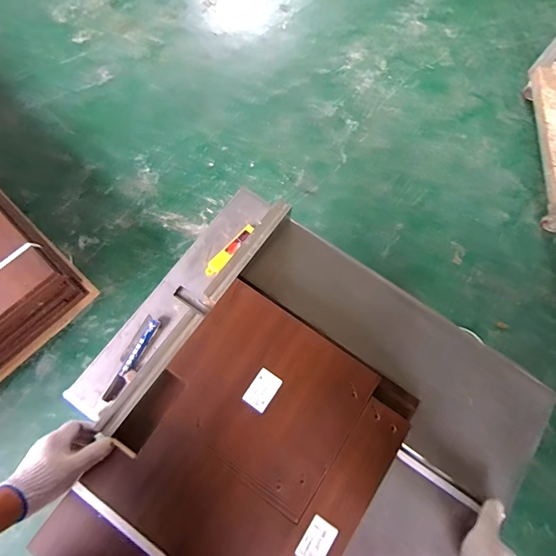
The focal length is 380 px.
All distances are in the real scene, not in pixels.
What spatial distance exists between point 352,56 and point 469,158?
0.778 meters

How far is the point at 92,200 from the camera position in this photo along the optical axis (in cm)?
163.4

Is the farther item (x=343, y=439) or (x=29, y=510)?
(x=343, y=439)

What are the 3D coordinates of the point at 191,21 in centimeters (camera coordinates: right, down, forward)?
(-44.7, -133.1, 197.8)

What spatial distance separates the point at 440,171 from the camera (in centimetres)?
168.2

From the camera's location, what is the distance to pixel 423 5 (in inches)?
79.71

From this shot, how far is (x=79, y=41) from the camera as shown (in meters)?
1.994

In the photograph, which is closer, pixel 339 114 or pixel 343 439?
pixel 343 439

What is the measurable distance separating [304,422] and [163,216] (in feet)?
4.021

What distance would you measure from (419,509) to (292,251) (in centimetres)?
53.4

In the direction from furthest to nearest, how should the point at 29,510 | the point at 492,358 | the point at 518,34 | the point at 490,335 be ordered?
the point at 518,34
the point at 490,335
the point at 492,358
the point at 29,510

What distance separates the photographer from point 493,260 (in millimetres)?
1514

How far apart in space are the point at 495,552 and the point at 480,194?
1.497 meters

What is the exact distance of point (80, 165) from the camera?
1.703m

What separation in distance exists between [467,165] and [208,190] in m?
1.150

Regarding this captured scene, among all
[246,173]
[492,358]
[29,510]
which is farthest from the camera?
[246,173]

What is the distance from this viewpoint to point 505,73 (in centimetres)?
191.7

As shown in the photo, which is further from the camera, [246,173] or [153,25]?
[153,25]

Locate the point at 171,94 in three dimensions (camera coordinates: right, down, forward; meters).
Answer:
(-0.507, -0.874, 1.823)

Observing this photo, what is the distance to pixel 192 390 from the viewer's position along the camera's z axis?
63.6 centimetres

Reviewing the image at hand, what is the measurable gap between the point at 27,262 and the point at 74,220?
50.7 cm

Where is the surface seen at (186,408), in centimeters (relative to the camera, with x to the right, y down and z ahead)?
(-15.0, 21.4, 62.6)

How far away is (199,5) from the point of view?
2037 millimetres
